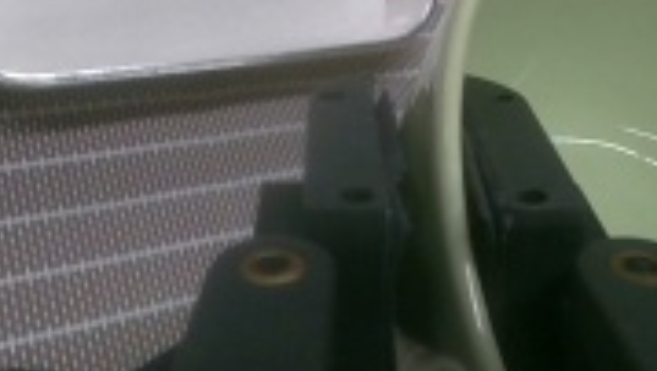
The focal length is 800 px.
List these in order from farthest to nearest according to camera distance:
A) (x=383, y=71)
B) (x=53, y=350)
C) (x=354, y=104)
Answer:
(x=383, y=71), (x=53, y=350), (x=354, y=104)

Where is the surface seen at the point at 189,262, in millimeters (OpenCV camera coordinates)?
(-33, 17, 190)

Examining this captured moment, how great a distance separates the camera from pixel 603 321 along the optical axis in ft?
0.213

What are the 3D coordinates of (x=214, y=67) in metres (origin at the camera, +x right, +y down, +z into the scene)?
(-0.028, -0.029, 0.196)

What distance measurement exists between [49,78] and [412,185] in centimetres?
11.4

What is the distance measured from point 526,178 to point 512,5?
0.235 feet

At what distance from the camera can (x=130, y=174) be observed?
0.191 metres

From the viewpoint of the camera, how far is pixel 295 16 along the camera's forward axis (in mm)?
231

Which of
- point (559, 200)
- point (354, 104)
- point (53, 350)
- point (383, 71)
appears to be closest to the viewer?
point (559, 200)

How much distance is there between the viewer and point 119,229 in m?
0.185

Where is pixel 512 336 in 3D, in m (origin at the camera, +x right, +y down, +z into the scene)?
(0.017, 0.014, 0.077)

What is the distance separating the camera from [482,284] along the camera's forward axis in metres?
0.080

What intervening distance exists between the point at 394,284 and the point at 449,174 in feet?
0.044

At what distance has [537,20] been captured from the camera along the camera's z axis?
155mm

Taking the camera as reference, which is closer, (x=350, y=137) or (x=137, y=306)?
(x=350, y=137)

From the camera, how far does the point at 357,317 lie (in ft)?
0.256

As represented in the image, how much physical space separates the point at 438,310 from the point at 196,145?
0.429 ft

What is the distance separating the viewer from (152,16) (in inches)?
8.23

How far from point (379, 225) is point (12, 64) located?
139 mm

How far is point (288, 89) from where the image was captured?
0.221 metres

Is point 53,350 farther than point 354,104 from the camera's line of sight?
Yes

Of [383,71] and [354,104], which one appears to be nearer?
[354,104]
